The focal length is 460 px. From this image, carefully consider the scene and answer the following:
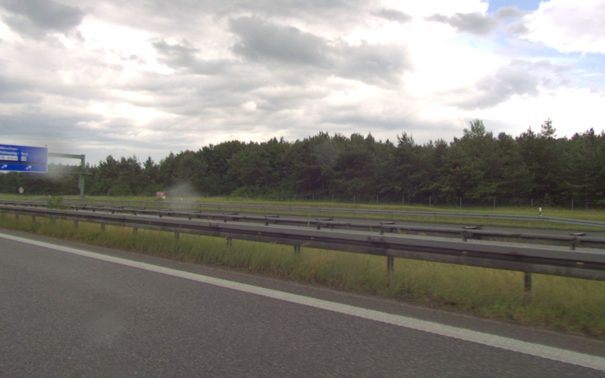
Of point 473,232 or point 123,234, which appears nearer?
point 473,232

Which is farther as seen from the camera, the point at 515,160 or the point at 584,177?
the point at 515,160

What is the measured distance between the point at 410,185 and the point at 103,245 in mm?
46753

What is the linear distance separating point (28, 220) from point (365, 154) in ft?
152

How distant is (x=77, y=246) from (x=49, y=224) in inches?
249

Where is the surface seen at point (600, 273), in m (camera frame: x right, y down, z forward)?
(3.20, 0.88, 4.94)

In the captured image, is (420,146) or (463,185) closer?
(463,185)

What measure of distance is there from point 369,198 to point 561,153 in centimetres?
2301

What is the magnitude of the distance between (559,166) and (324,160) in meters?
31.0

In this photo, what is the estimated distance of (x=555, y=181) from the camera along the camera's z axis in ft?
160

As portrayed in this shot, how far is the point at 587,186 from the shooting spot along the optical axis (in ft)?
147

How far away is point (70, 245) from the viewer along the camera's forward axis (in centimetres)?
1205

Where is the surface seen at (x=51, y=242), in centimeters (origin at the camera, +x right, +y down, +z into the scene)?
(-694, 143, 1277)

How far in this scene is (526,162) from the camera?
54273 mm

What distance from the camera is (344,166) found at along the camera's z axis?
6244 centimetres

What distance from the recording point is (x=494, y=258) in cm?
575

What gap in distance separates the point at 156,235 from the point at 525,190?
4606 cm

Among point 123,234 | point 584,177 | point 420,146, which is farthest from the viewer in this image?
point 420,146

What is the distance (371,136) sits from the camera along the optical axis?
76.3 m

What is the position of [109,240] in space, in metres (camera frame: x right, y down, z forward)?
(-4.84, 1.25, 11.59)

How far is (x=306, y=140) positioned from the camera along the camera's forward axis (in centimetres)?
7698

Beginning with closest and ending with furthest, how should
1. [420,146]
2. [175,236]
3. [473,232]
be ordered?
[473,232] → [175,236] → [420,146]

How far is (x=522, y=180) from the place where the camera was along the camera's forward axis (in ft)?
160
